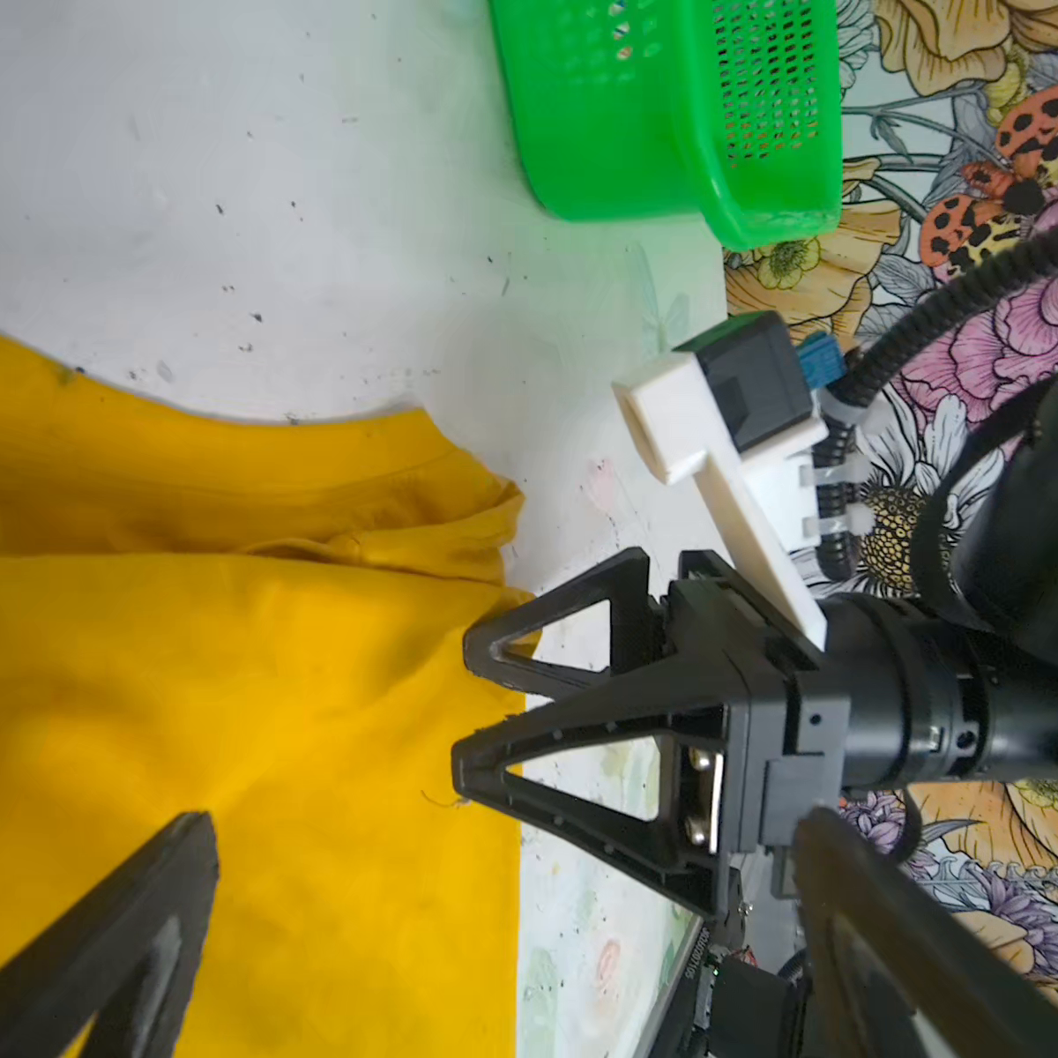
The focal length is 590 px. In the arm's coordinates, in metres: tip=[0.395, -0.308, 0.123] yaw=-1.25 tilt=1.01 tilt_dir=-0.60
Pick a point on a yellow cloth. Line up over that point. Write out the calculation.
Yellow cloth: pixel (55, 611)
Where the gripper would land: (220, 747)
Error right in the image ≈ -0.035 m
Error up in the image ≈ 0.034 m
Image right, in the arm's axes = (cos(yaw), sin(yaw)) = (cos(-1.25), sin(-1.25)) = (0.315, -0.949)
Image up, in the arm's axes = (-sin(yaw), cos(yaw)) = (0.949, 0.315)
Move = error right × image right + error up × image up = -0.035 × (0.315, -0.949) + 0.034 × (0.949, 0.315) = (0.021, 0.044) m
Goal = tip + move = (0.395, -0.308) + (0.021, 0.044) = (0.416, -0.264) m
Length of the move = √(0.021² + 0.044²) = 0.049 m
Lined up already (within 0.02 m)? 0.049 ≥ 0.02, so no
